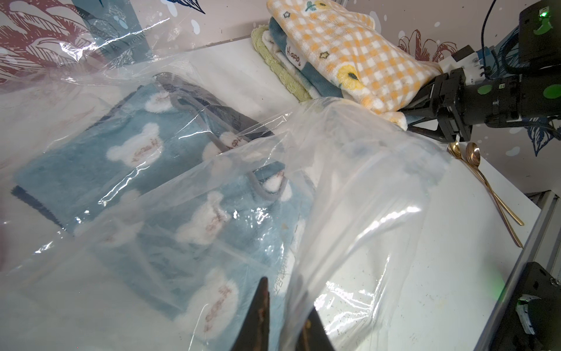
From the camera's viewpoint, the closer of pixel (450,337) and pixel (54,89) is pixel (450,337).
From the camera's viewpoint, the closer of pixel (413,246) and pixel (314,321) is pixel (314,321).
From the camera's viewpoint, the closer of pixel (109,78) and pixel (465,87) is pixel (465,87).
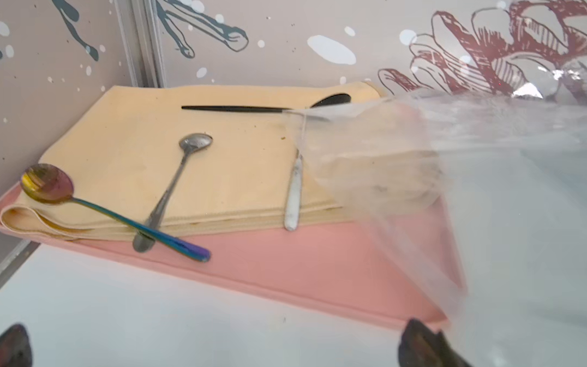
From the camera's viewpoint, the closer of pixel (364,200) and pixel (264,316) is pixel (264,316).
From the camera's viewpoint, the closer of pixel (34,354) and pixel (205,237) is pixel (34,354).
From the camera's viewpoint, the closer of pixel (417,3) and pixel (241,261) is pixel (241,261).
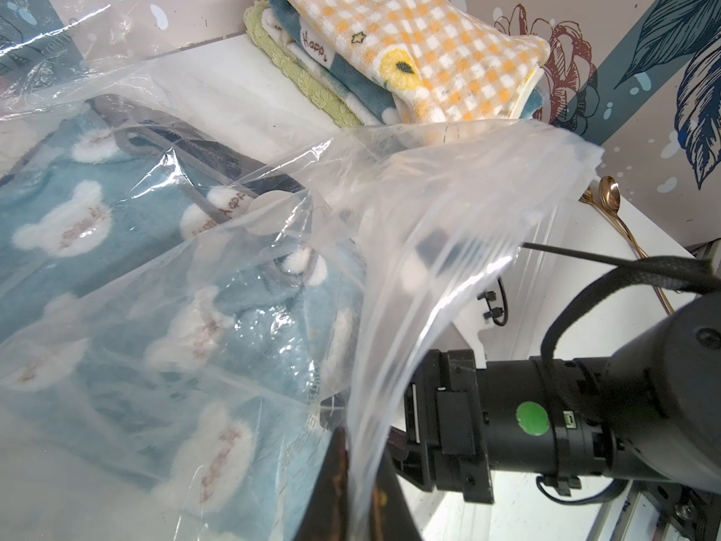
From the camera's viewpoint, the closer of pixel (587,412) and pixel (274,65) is pixel (587,412).
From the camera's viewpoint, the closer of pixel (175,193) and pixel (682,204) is pixel (175,193).
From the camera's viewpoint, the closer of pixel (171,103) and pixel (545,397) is pixel (545,397).
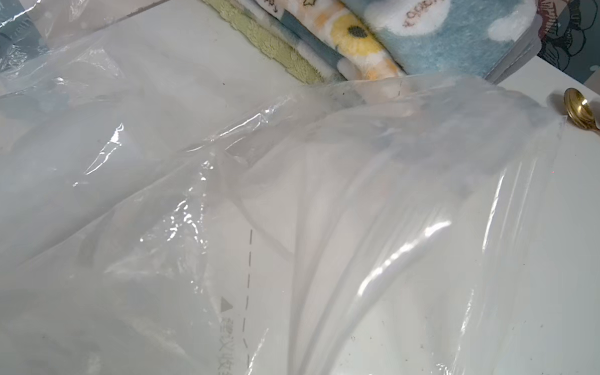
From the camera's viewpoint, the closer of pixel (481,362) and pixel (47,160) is pixel (481,362).
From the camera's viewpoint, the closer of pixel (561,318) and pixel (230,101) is pixel (561,318).
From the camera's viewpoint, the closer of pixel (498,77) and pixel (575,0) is pixel (498,77).
